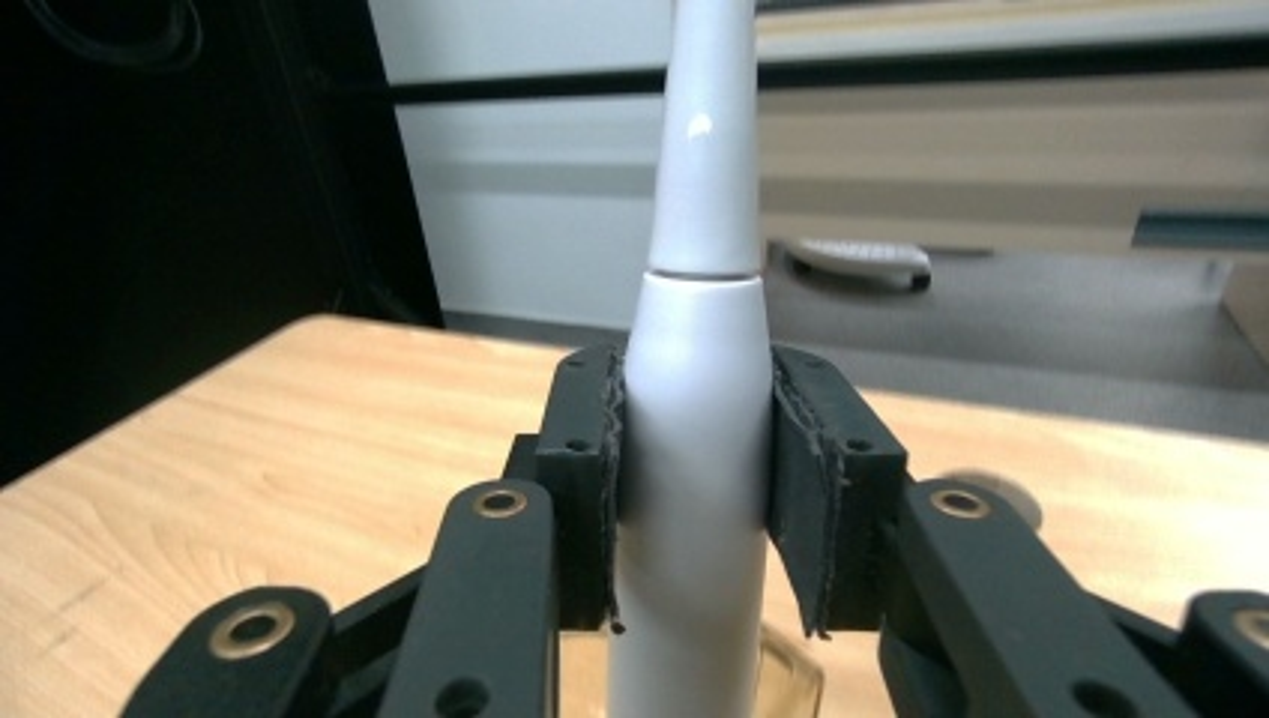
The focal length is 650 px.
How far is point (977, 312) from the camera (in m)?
1.596
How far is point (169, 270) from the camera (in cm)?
120.4
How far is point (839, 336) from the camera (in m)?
1.562
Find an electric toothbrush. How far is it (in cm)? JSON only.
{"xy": [704, 393], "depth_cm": 8.8}
